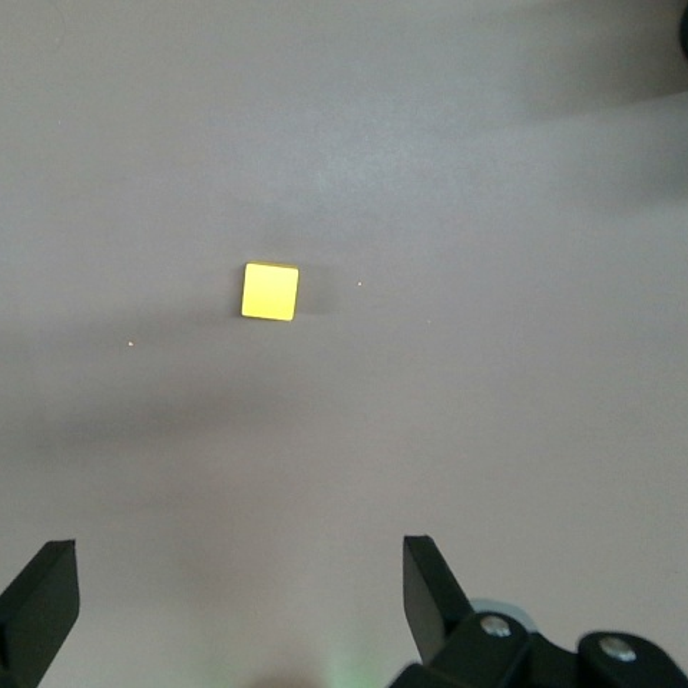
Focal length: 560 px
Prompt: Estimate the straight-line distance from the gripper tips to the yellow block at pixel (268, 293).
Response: about 37 centimetres

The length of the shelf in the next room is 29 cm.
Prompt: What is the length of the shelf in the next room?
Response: The shelf in the next room is 29 cm long.

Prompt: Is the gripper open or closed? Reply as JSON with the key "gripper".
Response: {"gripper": "open"}

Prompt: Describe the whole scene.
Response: A yellow block sits on a plain grey surface, with soft shadows around it. Two black gripper fingers reach in from the bottom of the picture, and part of a dark object shows at the top right edge.

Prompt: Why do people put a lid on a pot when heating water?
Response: A lid keeps the heat in, so the water boils sooner.

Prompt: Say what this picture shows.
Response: The picture shows a yellow block on a grey surface, with black gripper fingers at the bottom edge.

